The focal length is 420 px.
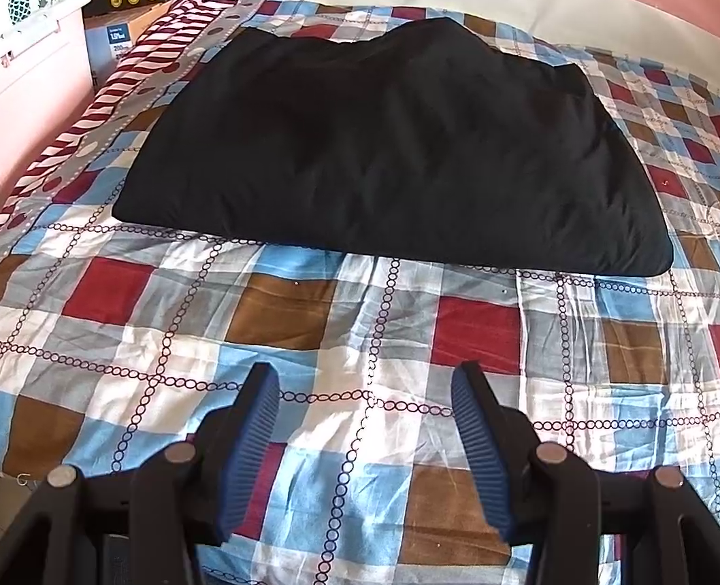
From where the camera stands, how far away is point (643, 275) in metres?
0.319

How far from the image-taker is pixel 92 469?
0.734 ft

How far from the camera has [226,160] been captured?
1.074 feet

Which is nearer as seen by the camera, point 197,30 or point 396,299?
point 396,299

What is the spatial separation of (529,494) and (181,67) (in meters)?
0.709

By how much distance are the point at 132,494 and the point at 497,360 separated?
0.284 m

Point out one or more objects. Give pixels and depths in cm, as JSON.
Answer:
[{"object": "large black garment", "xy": [396, 149], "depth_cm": 31.5}, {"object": "checked cover", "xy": [355, 340], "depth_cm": 30.6}]

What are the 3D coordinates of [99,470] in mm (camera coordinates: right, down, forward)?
(-174, 124, 224)

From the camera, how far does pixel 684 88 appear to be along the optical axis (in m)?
0.670

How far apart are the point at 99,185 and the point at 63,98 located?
0.368 m

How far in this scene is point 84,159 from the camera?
0.432 metres

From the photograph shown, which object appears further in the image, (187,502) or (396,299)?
(396,299)

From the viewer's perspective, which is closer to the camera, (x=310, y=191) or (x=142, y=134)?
(x=310, y=191)

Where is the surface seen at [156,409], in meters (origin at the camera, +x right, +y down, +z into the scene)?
(-0.139, 0.082, 0.255)

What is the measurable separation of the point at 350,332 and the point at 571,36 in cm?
87.4

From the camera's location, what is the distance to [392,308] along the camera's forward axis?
0.331 meters

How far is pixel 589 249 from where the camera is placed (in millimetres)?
308

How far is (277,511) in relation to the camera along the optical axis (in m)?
0.229
